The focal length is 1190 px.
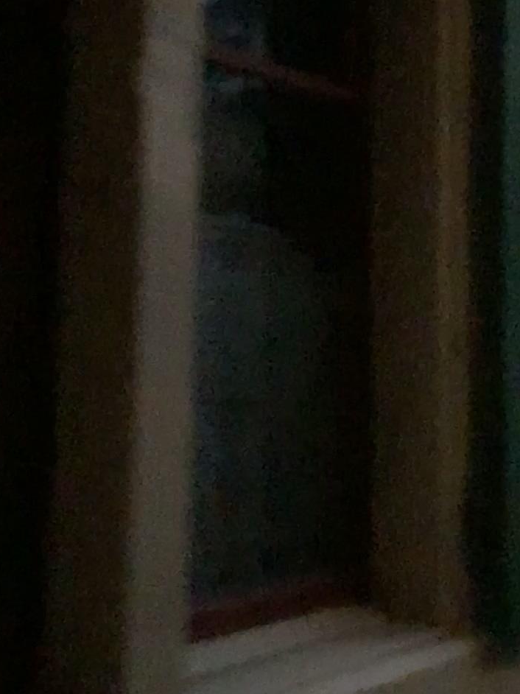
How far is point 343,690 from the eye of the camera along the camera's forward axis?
6.34ft

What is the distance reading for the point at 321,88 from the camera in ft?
7.96

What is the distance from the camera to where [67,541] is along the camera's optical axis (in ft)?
5.57

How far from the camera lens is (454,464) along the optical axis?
2.27 m

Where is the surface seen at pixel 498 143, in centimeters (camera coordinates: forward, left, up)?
(232, -47, 40)

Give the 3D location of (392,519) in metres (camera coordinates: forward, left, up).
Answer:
(2.31, -0.26, -0.33)

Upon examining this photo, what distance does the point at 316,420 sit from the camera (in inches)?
93.5

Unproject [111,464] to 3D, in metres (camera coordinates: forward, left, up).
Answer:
(1.66, 0.20, -0.16)

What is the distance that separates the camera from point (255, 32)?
2.67 m

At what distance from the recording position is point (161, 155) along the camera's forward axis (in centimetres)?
167

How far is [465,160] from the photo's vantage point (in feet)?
7.60

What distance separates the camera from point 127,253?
1.67 metres
